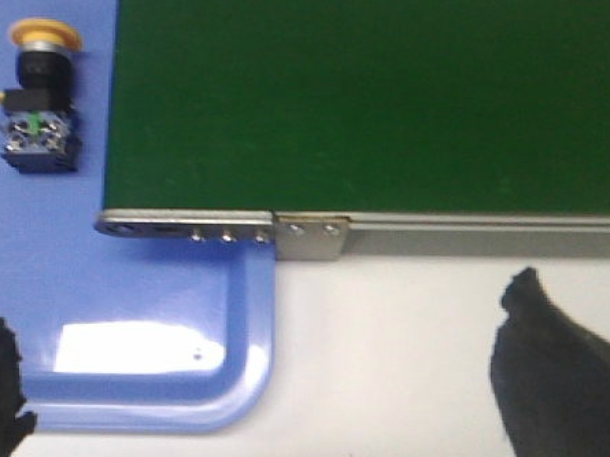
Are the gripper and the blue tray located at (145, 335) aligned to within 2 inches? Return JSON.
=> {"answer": false}
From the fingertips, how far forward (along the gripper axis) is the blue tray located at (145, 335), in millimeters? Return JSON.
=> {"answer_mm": 202}
